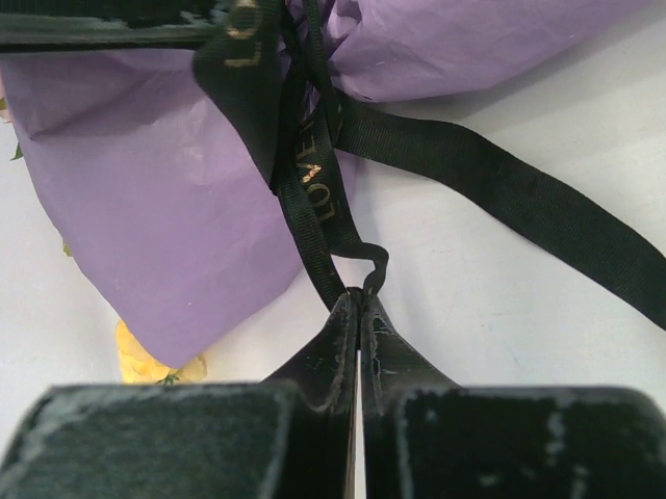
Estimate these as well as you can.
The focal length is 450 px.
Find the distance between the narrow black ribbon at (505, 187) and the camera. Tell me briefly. Its depth is about 16.1 cm.
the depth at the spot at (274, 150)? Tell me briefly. Its depth is about 14.8 cm.
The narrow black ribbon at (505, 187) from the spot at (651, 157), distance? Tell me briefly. It's about 4.7 cm.
